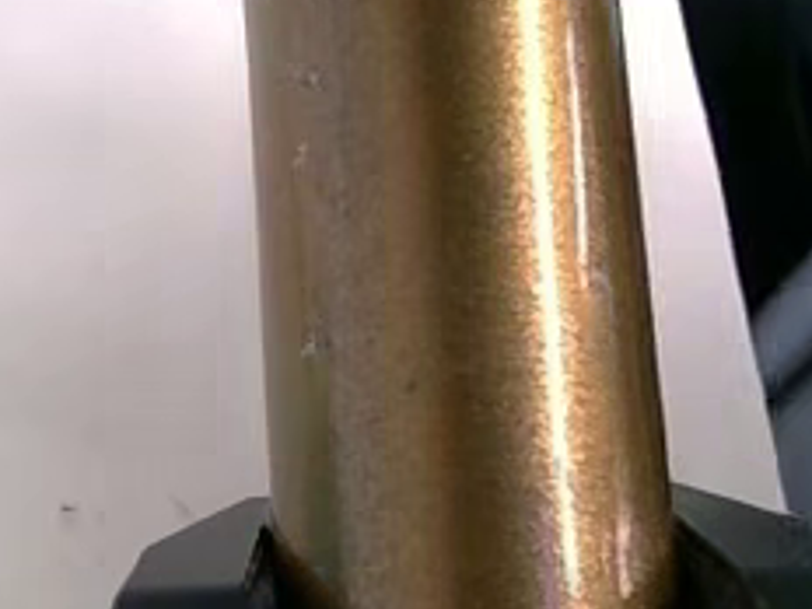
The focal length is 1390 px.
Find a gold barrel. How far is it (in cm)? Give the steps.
Location: (463, 400)
Edge pixels: (278, 522), (666, 502)
Apparent span = √((666 - 278)² + (522 - 502)²) = 389 px
Actual span ≈ 2.2 cm
Depth = focal length × actual span / apparent span = 1390 × 2.2 / 389 = 7.9 cm
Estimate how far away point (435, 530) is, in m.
0.074
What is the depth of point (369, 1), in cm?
8.1
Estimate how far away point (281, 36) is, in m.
0.086
